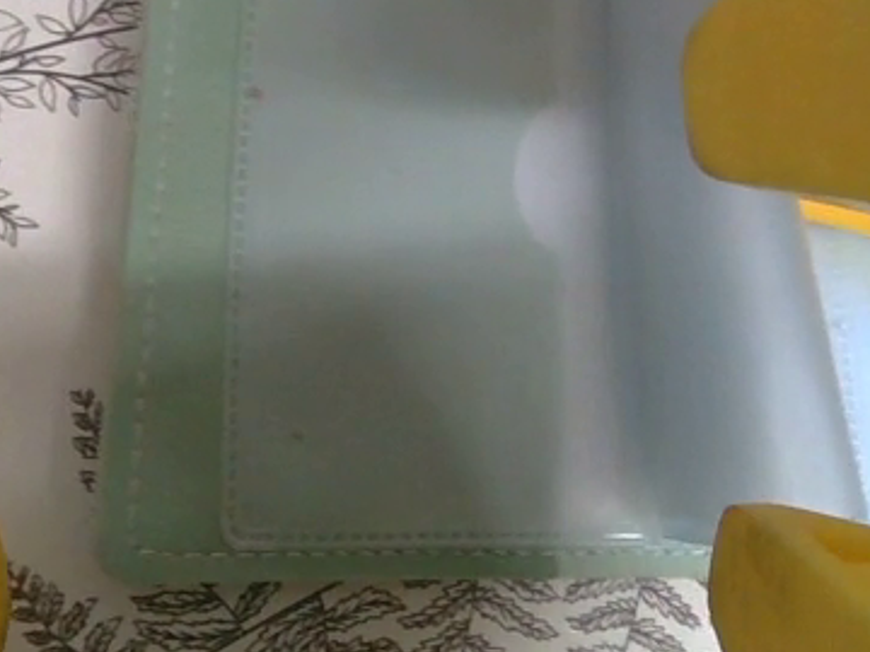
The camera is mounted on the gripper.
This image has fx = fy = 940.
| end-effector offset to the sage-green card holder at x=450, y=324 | 1 cm right, then 0 cm up, then 3 cm forward. |
